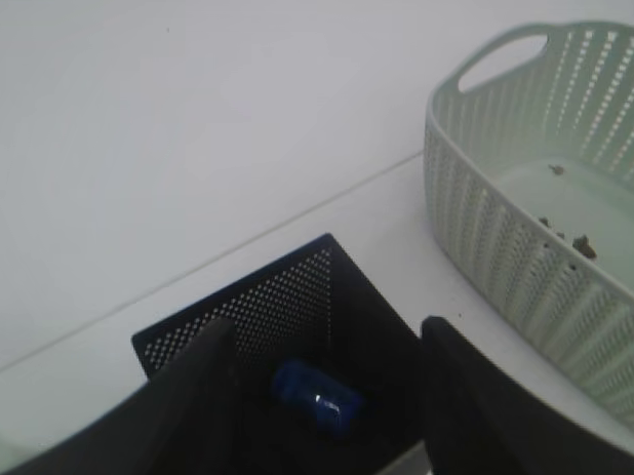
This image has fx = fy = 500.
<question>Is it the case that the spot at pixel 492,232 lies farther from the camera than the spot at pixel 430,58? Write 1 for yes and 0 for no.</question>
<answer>0</answer>
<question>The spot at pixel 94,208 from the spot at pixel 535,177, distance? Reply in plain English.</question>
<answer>Somewhere around 28.5cm.</answer>
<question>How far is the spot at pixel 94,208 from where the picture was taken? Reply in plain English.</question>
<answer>I'd estimate 32.5cm.</answer>
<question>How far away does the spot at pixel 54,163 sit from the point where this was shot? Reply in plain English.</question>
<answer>Estimated at 35.1cm.</answer>
